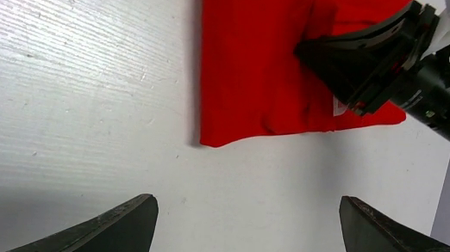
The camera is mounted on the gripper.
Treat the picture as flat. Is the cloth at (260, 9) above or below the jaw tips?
above
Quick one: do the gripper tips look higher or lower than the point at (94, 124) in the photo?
lower
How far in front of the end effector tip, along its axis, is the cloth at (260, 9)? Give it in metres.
~0.215 metres
